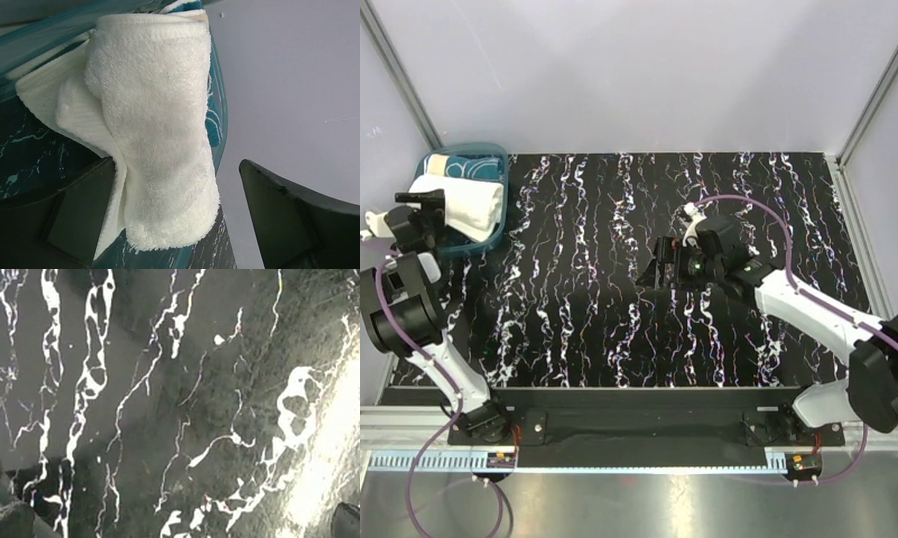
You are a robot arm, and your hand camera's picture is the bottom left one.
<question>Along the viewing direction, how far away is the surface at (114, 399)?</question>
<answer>36.5cm.</answer>
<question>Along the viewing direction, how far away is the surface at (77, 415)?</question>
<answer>39.1cm.</answer>
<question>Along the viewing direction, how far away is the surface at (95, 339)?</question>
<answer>37.2cm.</answer>
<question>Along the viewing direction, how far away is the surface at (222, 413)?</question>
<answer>30.8cm.</answer>
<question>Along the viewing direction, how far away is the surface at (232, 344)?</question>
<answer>30.2cm.</answer>
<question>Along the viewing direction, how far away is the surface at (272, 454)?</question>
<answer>28.8cm.</answer>
